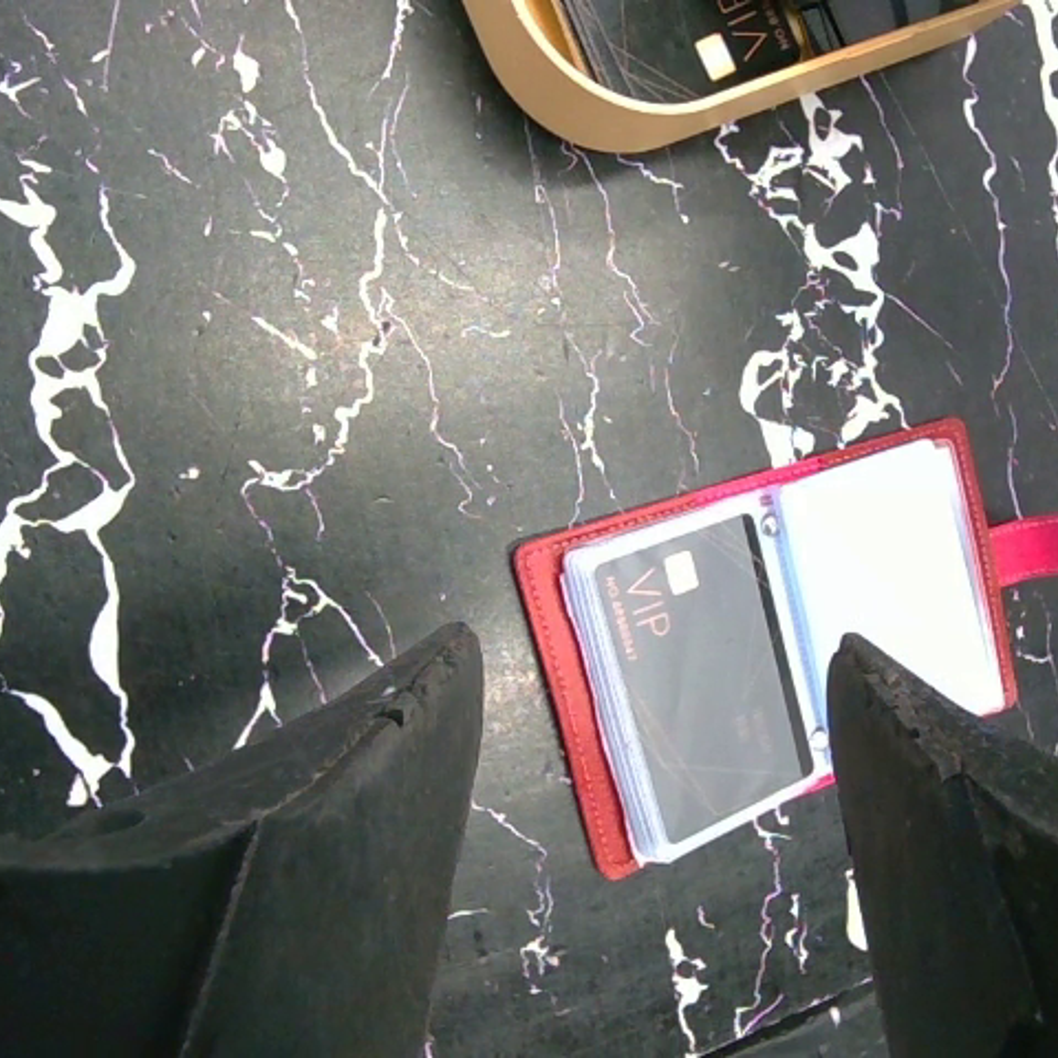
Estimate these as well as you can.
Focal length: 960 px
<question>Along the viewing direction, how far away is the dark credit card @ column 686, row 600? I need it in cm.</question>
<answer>The camera is separated from the dark credit card @ column 686, row 600 by 27.6 centimetres.</answer>
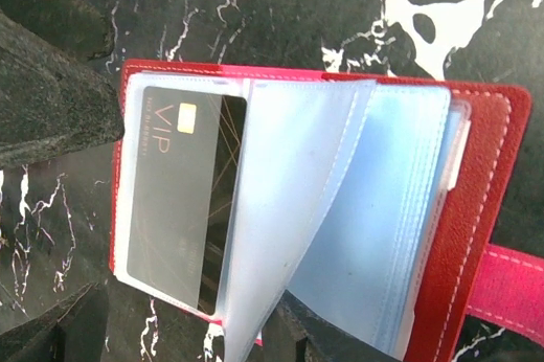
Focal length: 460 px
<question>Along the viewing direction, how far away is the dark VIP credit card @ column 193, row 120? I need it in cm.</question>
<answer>The camera is separated from the dark VIP credit card @ column 193, row 120 by 17.8 centimetres.</answer>
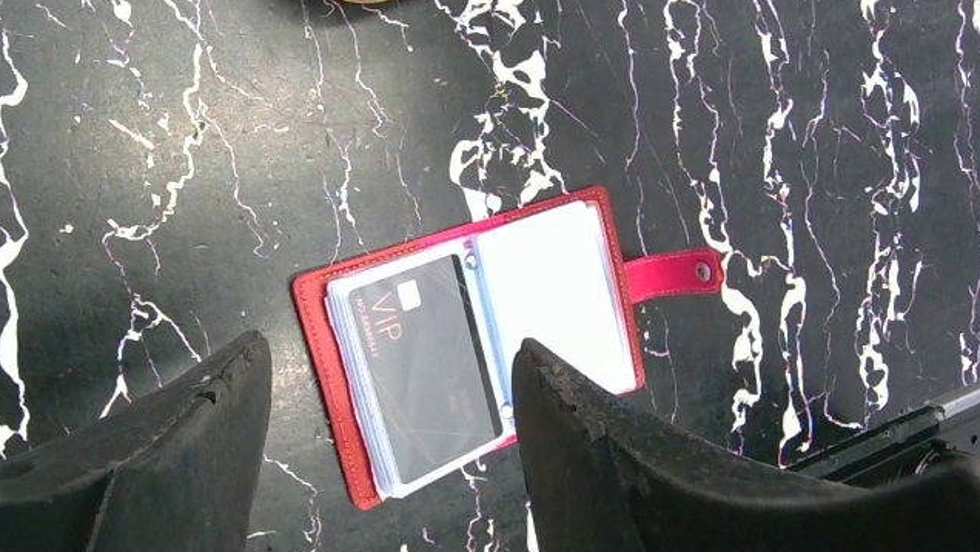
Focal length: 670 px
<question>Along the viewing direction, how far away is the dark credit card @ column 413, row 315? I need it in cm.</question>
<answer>The camera is separated from the dark credit card @ column 413, row 315 by 27.7 centimetres.</answer>
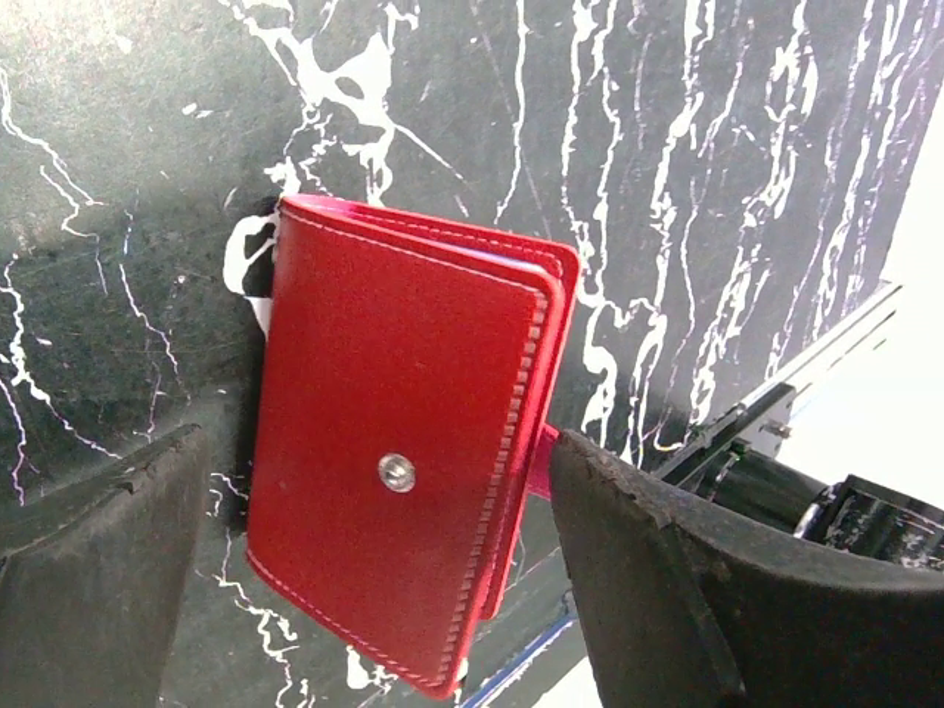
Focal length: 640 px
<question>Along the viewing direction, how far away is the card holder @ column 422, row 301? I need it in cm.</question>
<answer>The camera is separated from the card holder @ column 422, row 301 by 13.5 centimetres.</answer>
